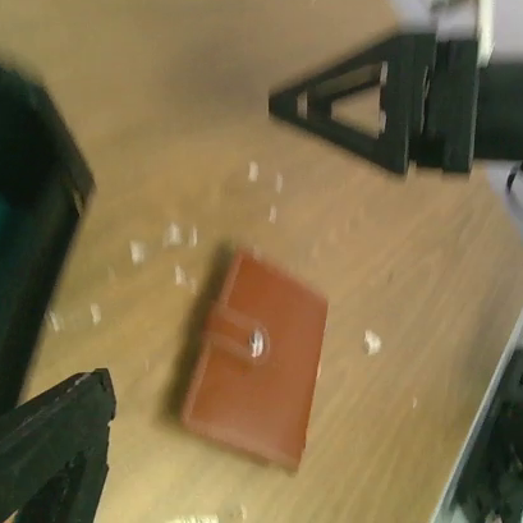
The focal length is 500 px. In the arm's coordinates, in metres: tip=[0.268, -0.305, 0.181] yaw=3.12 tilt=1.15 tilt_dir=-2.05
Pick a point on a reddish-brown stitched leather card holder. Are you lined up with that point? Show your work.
Reddish-brown stitched leather card holder: pixel (251, 394)
Where the gripper would land if lowered straight down: (34, 457)
Offset right in the image ≈ 0.096 m
Offset up in the image ≈ 0.035 m
Image right, in the arm's axes = (cos(yaw), sin(yaw)) = (cos(3.12), sin(3.12)) = (-1.000, 0.022)
Image up, in the arm's axes = (-sin(yaw), cos(yaw)) = (-0.022, -1.000)
Move = offset right · image right + offset up · image up = 0.096 · (-1.000, 0.022) + 0.035 · (-0.022, -1.000) = (-0.097, -0.033) m
Target = tip + move = (0.268, -0.305) + (-0.097, -0.033) = (0.171, -0.338) m
Length of the move = √((-0.097)² + (-0.033)²) = 0.102 m
Lined up (within 0.02 m)? 0.102 ≥ 0.02, so no
